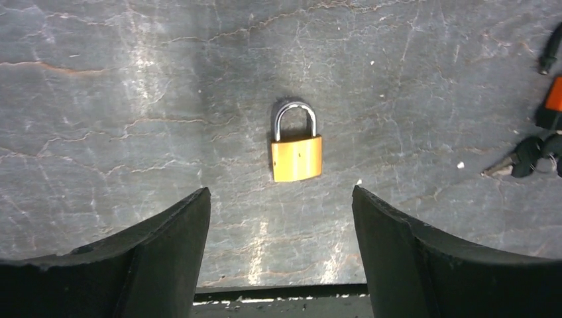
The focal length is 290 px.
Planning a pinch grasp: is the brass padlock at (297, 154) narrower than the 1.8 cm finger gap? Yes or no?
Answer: no
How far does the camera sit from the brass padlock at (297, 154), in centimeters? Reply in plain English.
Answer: The brass padlock at (297, 154) sits 20.1 cm from the camera.
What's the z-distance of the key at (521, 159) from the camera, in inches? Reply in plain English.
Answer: The key at (521, 159) is at a depth of 10.3 in.
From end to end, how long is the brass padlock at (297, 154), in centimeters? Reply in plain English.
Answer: Measured end to end, the brass padlock at (297, 154) is approximately 5.5 cm.
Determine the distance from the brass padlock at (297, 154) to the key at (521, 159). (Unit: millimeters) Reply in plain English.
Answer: As the crow flies, the brass padlock at (297, 154) to the key at (521, 159) is 217 mm.
